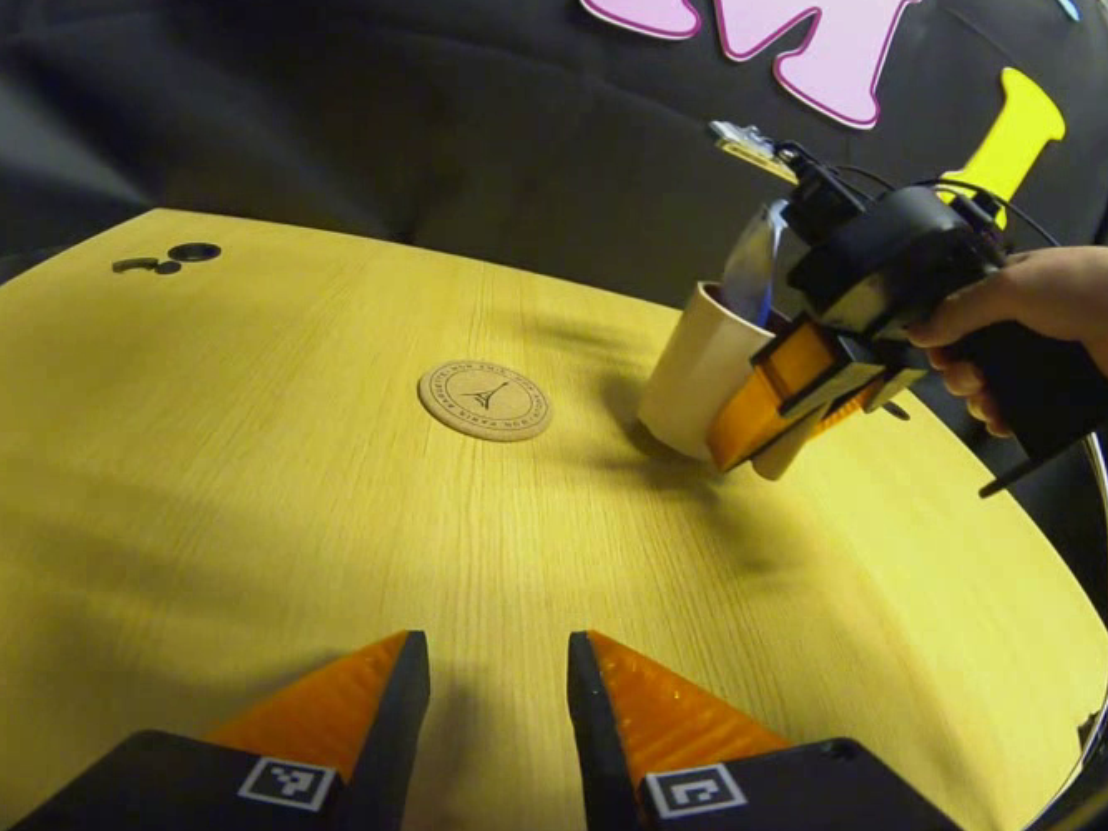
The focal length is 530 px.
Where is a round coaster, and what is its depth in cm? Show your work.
Location: (479, 394)
Opposite edges: (419, 384), (551, 417)
Apparent size = √((551 − 419)² + (417 − 384)²) = 136 px
Real size ≈ 9.1 cm
Depth = focal length × real size ÷ apparent size = 530 × 9.1 ÷ 136 = 35.5 cm
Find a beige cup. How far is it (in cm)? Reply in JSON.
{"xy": [700, 373], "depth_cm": 31.4}
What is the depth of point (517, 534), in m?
0.258
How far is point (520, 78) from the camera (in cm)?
40.9
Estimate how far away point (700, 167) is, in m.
0.475
